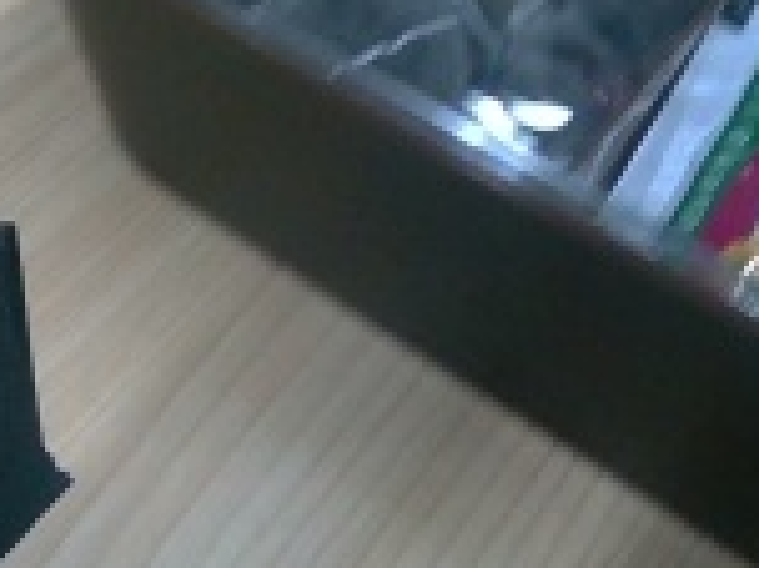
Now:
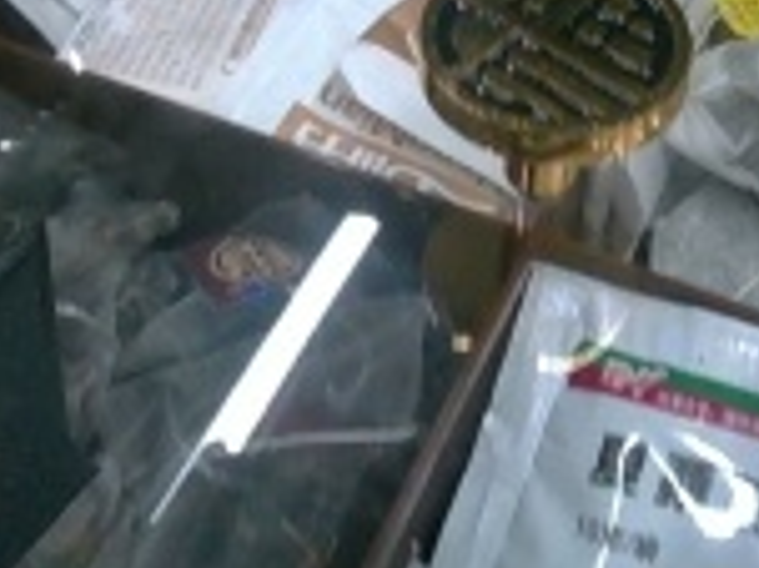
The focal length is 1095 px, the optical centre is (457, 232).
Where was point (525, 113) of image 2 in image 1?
out of view
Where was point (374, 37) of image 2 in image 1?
out of view
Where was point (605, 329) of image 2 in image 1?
out of view
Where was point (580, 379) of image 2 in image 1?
out of view
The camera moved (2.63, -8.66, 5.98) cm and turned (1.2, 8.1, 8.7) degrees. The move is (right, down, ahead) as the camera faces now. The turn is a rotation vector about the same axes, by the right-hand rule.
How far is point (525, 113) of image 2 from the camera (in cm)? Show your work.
Match in image 1: out of view, so can't triangulate
Depth: about 12.3 cm
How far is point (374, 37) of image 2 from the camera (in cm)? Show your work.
Match in image 1: out of view, so can't triangulate
Depth: about 20.4 cm
